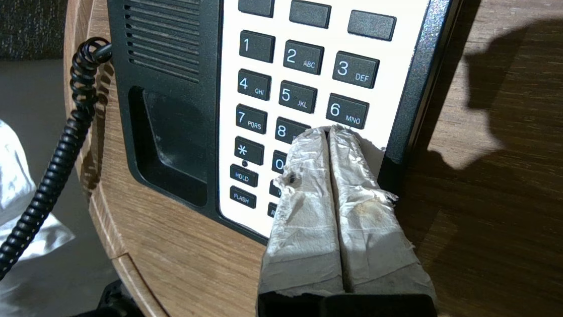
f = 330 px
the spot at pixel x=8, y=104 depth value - 45.2 cm
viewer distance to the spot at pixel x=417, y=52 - 9.4 cm
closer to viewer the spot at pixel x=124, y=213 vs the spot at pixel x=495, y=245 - the spot at pixel x=495, y=245
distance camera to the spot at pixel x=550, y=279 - 12.9 cm
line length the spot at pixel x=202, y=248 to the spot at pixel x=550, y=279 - 19.7 cm
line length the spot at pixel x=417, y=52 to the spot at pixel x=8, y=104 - 54.4 cm
